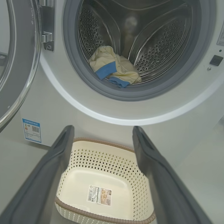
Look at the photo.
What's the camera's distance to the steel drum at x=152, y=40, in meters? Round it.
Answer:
0.67 m.
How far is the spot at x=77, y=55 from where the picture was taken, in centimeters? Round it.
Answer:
Around 40 cm.
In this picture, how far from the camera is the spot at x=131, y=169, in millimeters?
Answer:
I'd estimate 556 mm.
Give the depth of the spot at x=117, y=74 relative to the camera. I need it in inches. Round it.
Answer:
The spot at x=117, y=74 sits about 21 in away.
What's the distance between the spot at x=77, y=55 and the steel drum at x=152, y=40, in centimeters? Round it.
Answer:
It's about 41 cm.
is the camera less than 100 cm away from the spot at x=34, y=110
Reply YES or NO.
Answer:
YES
